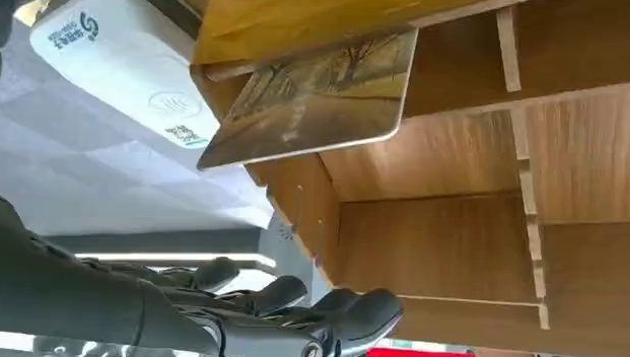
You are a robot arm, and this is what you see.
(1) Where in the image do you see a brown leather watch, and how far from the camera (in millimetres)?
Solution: I don't see the brown leather watch anywhere in the frame.
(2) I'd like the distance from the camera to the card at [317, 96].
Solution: Approximately 117 millimeters.
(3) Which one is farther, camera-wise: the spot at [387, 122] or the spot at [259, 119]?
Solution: the spot at [259, 119]
